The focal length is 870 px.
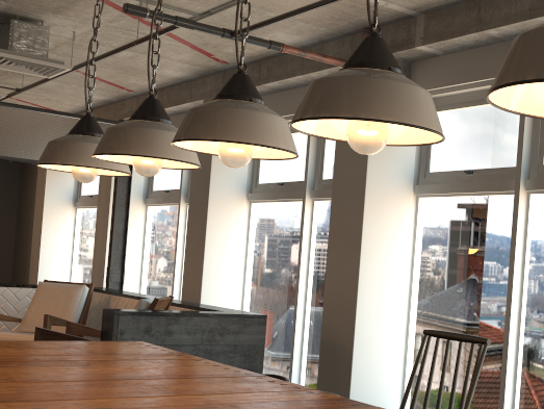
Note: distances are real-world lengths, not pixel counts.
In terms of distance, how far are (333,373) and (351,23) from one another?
2.68 m

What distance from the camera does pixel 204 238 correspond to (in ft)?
29.5

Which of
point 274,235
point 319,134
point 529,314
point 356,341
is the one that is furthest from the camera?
point 274,235

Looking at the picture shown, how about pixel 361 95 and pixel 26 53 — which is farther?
pixel 26 53

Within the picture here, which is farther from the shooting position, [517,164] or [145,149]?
[517,164]

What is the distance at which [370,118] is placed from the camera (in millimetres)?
1855

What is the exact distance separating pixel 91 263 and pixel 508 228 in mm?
8630

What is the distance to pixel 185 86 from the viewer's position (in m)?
9.89

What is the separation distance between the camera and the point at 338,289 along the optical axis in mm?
6698

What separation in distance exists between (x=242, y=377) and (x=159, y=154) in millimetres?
937

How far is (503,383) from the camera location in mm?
5626

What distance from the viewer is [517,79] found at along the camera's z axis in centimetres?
136

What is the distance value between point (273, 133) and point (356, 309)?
414 centimetres

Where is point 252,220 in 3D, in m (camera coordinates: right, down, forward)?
(-0.18, 0.17, 9.22)

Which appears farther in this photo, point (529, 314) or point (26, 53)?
point (26, 53)

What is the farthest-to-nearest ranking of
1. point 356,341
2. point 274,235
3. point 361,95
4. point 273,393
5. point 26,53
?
1. point 274,235
2. point 26,53
3. point 356,341
4. point 273,393
5. point 361,95

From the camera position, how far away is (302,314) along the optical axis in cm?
810

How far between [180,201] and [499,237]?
5.34m

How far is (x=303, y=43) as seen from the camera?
7.53 m

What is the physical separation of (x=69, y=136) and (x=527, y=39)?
2594 mm

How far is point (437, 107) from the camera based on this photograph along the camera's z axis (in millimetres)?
6737

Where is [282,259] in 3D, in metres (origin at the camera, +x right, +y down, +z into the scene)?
(0.12, 0.54, 8.59)

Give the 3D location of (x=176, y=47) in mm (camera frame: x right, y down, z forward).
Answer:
(-819, -1402, 8248)
